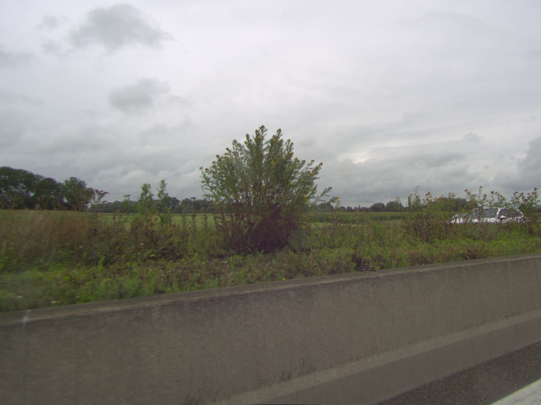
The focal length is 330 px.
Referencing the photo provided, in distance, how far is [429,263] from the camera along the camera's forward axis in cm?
316

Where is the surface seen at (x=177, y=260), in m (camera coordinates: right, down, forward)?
(-1.01, 0.60, 3.64)

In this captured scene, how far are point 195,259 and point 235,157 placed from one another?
179cm

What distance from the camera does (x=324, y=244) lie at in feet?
15.1

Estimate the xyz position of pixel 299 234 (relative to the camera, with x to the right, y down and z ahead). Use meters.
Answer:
(0.45, 0.47, 5.20)

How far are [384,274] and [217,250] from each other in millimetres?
1962

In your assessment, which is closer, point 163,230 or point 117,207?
point 117,207

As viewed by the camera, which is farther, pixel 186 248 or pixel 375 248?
pixel 375 248

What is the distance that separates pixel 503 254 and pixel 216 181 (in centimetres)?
366

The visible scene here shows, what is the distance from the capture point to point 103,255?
3.40 metres

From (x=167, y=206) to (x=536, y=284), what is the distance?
4.54 metres

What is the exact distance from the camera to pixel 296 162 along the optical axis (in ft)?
14.5

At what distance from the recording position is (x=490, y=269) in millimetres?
3500

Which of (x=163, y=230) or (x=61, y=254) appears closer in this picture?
(x=61, y=254)

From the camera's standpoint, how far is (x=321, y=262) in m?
3.27

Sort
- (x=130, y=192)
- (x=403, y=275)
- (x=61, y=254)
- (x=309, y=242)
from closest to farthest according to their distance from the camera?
(x=403, y=275) < (x=61, y=254) < (x=130, y=192) < (x=309, y=242)

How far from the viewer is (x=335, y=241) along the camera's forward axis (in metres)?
4.65

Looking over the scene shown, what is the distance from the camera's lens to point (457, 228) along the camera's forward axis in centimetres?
677

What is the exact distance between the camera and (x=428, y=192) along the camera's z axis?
6.32 meters

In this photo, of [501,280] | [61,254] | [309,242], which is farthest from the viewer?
[309,242]

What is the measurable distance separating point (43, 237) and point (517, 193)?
9240 millimetres

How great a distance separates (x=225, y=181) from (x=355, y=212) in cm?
283

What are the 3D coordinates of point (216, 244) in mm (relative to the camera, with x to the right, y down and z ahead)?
(-724, 538, 4518)
